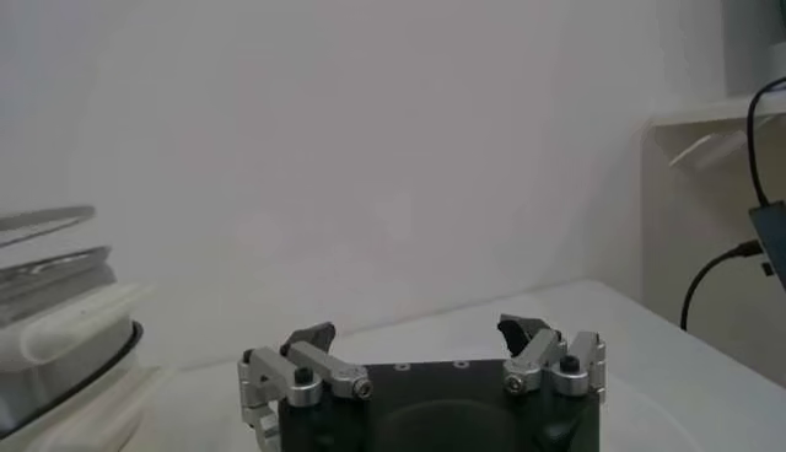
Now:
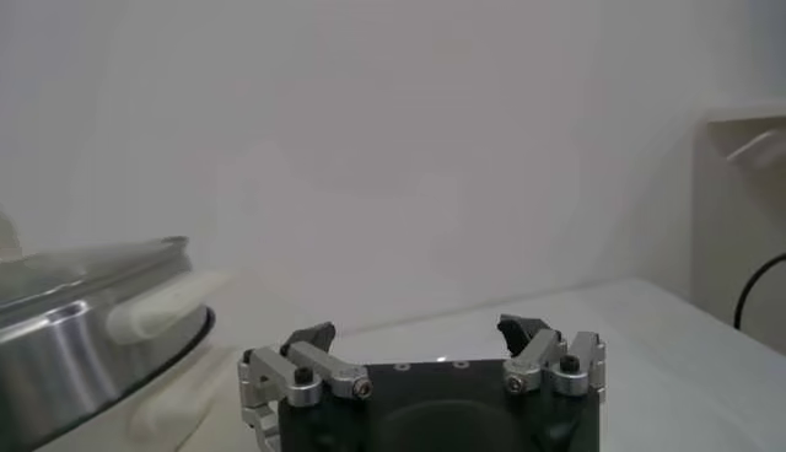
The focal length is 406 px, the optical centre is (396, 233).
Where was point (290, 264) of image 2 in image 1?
[239, 271]
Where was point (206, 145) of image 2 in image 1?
[147, 146]
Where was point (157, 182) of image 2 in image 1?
[93, 185]
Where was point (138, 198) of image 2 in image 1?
[71, 202]
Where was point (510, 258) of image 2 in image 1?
[465, 262]
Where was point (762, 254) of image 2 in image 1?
[704, 255]
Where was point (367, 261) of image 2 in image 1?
[320, 266]
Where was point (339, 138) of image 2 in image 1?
[289, 139]
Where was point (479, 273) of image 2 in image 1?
[435, 277]
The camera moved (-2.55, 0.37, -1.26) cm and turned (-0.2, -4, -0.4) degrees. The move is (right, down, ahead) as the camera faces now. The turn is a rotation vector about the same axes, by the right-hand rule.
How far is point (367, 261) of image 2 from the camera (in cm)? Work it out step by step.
Match in image 1: (320, 266)
Lens distortion: small
Without the rotation = (320, 266) rotated by (0.2, 4, 0.4) degrees = (349, 264)
Parallax in x = 349 - 367 = -18 px
Pixels from centre = 349 - 396 = -47 px
Depth = (focal length * move right - pixels from centre * move ahead) / parallax = (406 * (-2.55) - (-47) * (-1.26)) / (-18) = (-1035.3 - 59.22) / (-18) = -1094.52 / (-18) = 60.8 cm
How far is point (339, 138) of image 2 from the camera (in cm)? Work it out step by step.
Match in image 1: (289, 139)
Lens distortion: small
Without the rotation = (289, 139) rotated by (0.2, 4, 0.4) degrees = (319, 138)
Parallax in x = 319 - 339 = -20 px
Pixels from centre = 319 - 396 = -77 px
Depth = (focal length * move right - pixels from centre * move ahead) / parallax = (406 * (-2.55) - (-77) * (-1.26)) / (-20) = (-1035.3 - 97.02) / (-20) = -1132.32 / (-20) = 56.6 cm
